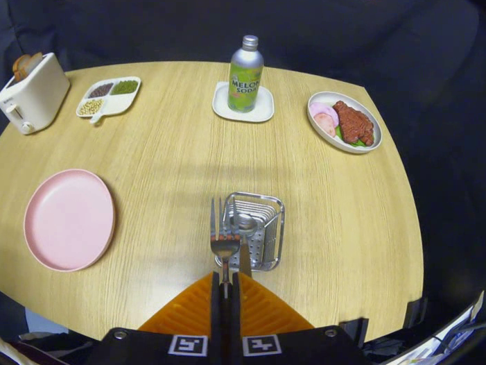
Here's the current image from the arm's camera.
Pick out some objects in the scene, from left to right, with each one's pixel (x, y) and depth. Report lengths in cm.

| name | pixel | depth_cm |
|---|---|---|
| pink plate | [69, 218] | 33.0 |
| white divided tray | [112, 105] | 45.7 |
| green soda bottle | [247, 64] | 33.9 |
| white bowl | [263, 109] | 47.0 |
| brown meat | [355, 125] | 42.8 |

